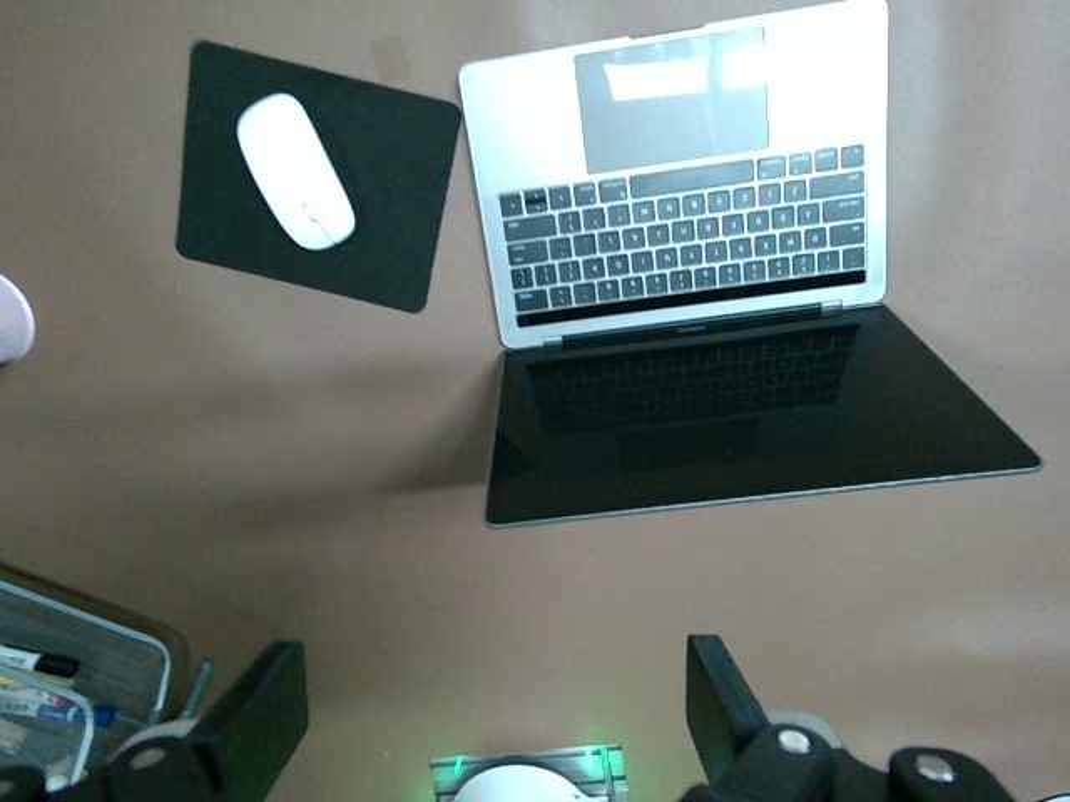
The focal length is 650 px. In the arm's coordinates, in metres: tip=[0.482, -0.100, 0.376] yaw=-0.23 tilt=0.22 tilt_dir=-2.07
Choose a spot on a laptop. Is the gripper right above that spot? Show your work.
Laptop: at (681, 187)
Going straight down, the gripper lands at: (554, 347)
Error right in the picture ~ 0.096 m
Error up in the picture ~ 0.121 m
Picture right, in the arm's axes = (cos(yaw), sin(yaw)) = (cos(-0.23), sin(-0.23)) = (0.974, -0.228)
Picture up, in the arm's axes = (-sin(yaw), cos(yaw)) = (0.228, 0.974)
Move = error right * picture right + error up * picture up = 0.096 * (0.974, -0.228) + 0.121 * (0.228, 0.974) = (0.121, 0.096) m
Target = tip + move = (0.482, -0.100) + (0.121, 0.096) = (0.603, -0.004) m
Distance to move = sqrt(0.121**2 + 0.096**2) = 0.154 m
Lined up (within 0.02 m)? 0.154 >= 0.02, so no
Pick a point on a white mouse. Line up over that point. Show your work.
White mouse: at (291, 167)
Going straight down, the gripper lands at: (554, 347)
Error right in the picture ~ -0.194 m
Error up in the picture ~ 0.139 m
Picture right, in the arm's axes = (cos(yaw), sin(yaw)) = (cos(-0.23), sin(-0.23)) = (0.974, -0.228)
Picture up, in the arm's axes = (-sin(yaw), cos(yaw)) = (0.228, 0.974)
Move = error right * picture right + error up * picture up = -0.194 * (0.974, -0.228) + 0.139 * (0.228, 0.974) = (-0.157, 0.180) m
Target = tip + move = (0.482, -0.100) + (-0.157, 0.180) = (0.325, 0.080) m
Distance to move = sqrt((-0.157)**2 + 0.180**2) = 0.239 m
Lined up already (within 0.02 m)? 0.239 >= 0.02, so no
